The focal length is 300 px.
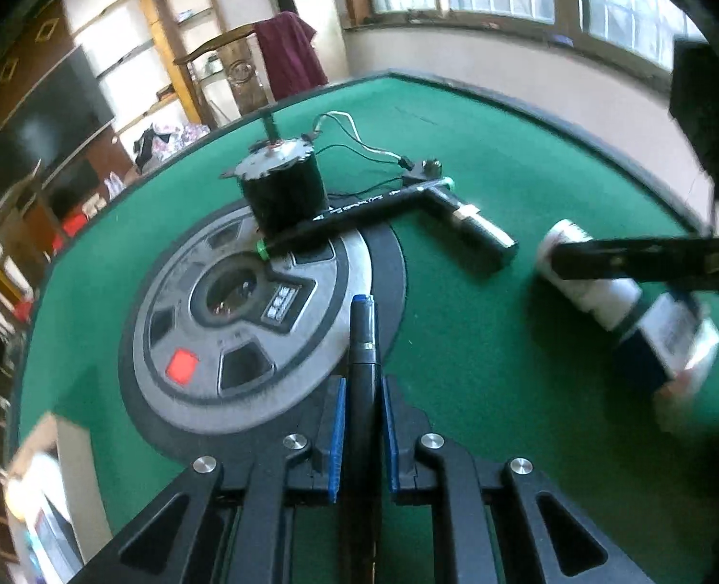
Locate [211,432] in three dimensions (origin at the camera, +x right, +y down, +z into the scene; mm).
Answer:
(-87, 80, 141)

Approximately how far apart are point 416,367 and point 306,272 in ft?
0.322

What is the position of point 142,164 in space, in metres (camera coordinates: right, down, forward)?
(-1.317, -0.809, 1.311)

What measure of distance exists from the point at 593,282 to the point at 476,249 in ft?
0.273

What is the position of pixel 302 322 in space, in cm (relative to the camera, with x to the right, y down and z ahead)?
(-3.4, 1.8, 17.5)

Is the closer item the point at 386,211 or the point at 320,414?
the point at 320,414

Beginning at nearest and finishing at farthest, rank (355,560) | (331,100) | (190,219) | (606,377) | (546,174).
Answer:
(355,560) → (606,377) → (546,174) → (190,219) → (331,100)

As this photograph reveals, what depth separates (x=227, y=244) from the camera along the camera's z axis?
0.770 feet

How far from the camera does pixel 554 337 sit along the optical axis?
14.2 cm

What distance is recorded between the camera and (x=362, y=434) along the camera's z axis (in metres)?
0.094

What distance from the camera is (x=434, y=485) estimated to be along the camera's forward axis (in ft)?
0.192

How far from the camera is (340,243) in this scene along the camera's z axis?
0.210m

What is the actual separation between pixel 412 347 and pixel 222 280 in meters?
0.149

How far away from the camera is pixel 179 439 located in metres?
0.140

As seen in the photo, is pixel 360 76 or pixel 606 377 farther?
pixel 360 76

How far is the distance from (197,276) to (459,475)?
23.4cm

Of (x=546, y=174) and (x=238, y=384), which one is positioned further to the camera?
(x=546, y=174)

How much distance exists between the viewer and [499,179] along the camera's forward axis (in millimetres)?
234

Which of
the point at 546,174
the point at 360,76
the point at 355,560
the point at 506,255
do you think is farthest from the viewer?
the point at 360,76

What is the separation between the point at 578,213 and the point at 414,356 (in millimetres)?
196

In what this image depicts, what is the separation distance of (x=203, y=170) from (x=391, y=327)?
1.225ft

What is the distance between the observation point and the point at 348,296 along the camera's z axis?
7.14 inches

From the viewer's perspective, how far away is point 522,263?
0.176 metres
